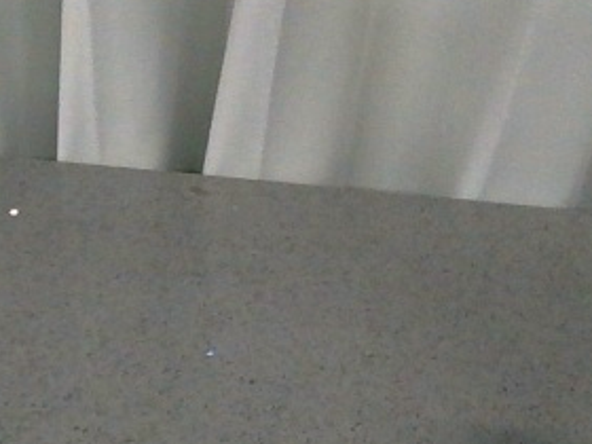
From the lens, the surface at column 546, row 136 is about 656 millimeters away.
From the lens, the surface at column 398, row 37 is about 623 millimeters away.
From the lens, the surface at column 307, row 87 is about 629 millimeters away.
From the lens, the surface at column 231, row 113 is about 633 millimeters away.
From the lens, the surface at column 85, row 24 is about 586 millimeters away.
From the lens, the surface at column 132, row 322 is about 518 millimeters away.
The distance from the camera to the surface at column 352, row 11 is 597 millimeters.
